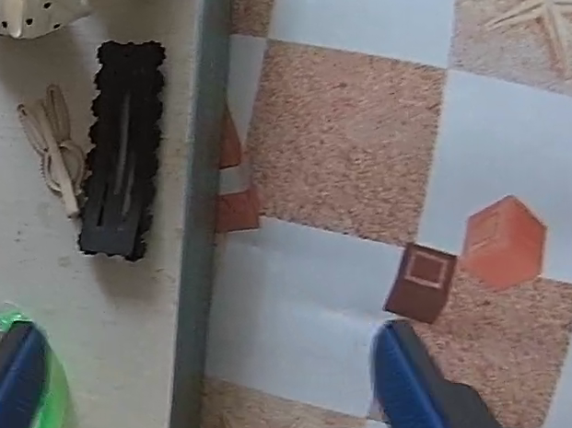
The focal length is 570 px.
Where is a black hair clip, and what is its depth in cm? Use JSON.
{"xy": [122, 158], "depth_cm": 20.9}
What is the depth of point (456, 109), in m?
0.182
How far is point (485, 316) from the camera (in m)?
0.177
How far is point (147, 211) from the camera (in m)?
0.206
